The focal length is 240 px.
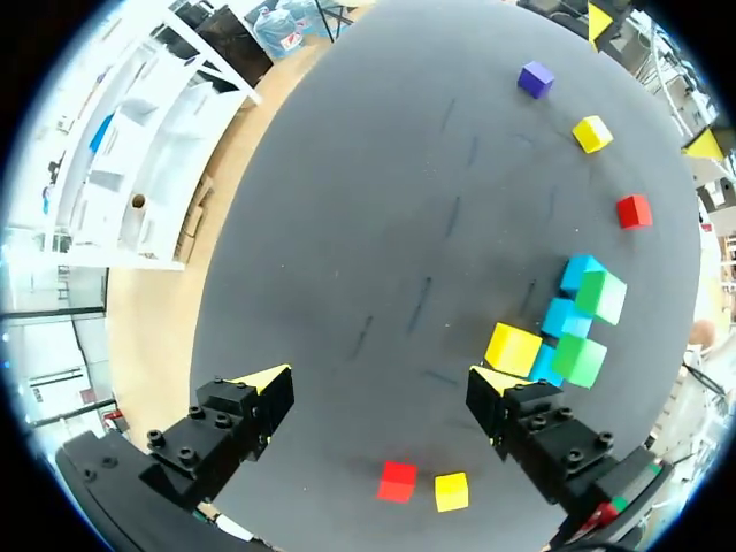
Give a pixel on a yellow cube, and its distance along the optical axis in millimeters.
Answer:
(513,349), 145 millimeters

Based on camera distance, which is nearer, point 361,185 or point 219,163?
point 361,185

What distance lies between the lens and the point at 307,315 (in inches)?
7.82

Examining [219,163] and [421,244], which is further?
[219,163]

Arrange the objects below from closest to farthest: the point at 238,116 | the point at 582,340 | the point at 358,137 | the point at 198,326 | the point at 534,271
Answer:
the point at 582,340 → the point at 534,271 → the point at 358,137 → the point at 198,326 → the point at 238,116

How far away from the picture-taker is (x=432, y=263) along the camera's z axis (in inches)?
7.24

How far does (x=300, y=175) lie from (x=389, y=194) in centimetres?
8.7

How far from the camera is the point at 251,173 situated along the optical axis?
211 mm

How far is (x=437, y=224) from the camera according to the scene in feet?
0.603

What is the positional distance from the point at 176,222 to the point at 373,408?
1.335m

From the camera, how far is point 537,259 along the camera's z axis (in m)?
0.170

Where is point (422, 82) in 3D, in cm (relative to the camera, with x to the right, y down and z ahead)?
(4.5, -20.6, 18.6)

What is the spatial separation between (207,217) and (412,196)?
4.417 ft

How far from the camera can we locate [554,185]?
0.166 m

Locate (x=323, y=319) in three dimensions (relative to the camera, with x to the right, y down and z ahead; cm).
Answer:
(-4.6, 3.2, 19.7)

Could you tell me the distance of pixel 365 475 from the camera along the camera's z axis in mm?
189

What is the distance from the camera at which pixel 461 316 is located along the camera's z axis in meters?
0.180

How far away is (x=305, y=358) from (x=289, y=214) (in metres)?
0.129
